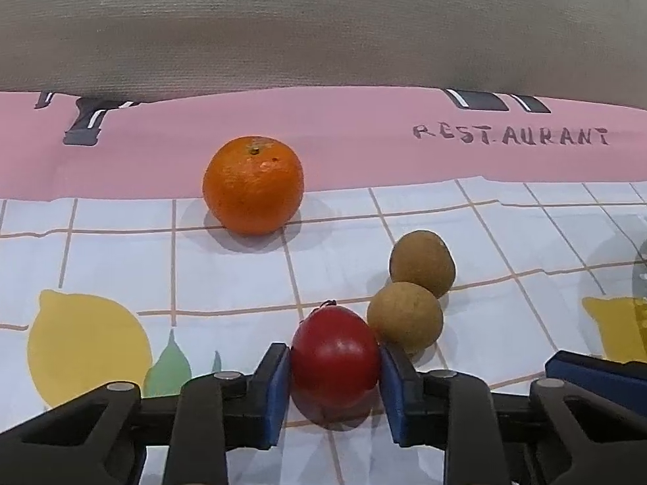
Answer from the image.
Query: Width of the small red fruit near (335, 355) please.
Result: 2.9 centimetres
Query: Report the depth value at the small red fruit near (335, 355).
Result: 13.6 centimetres
